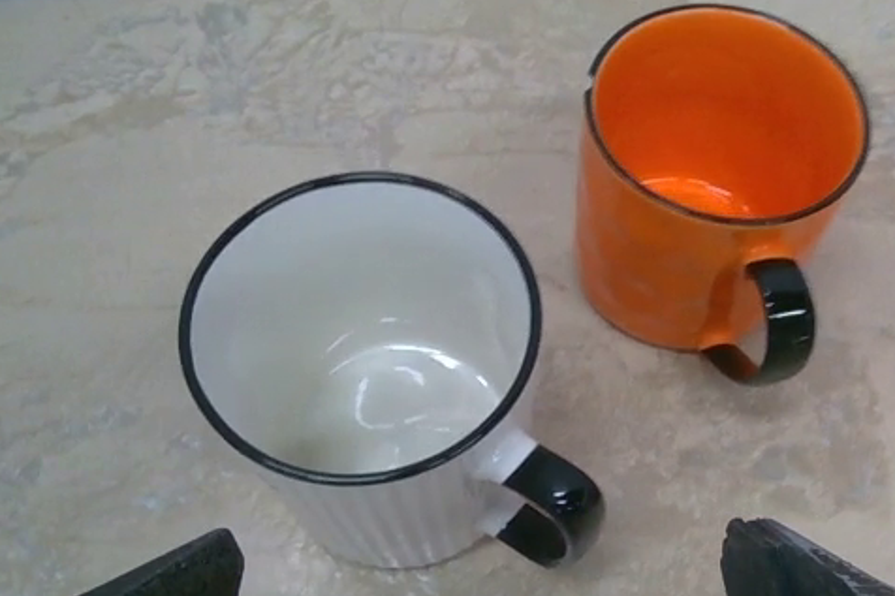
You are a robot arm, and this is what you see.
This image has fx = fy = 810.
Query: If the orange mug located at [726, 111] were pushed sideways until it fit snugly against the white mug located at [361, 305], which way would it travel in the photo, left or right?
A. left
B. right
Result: A. left
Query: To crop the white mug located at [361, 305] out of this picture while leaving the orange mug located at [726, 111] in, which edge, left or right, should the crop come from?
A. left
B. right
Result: A. left
